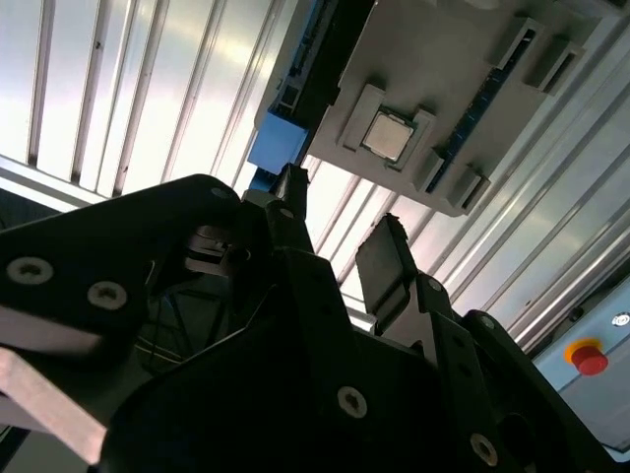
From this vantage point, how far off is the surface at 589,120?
Around 32.5 cm.
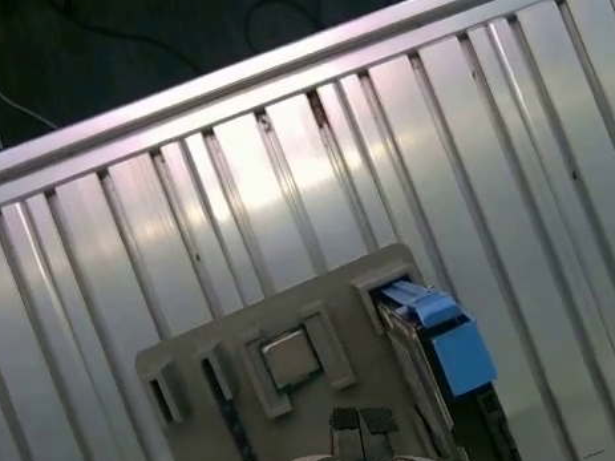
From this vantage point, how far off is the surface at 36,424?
Around 37.3 cm.
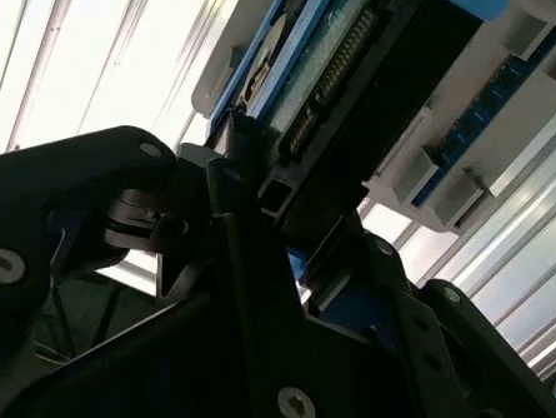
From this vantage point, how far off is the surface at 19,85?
Around 31.0 cm.
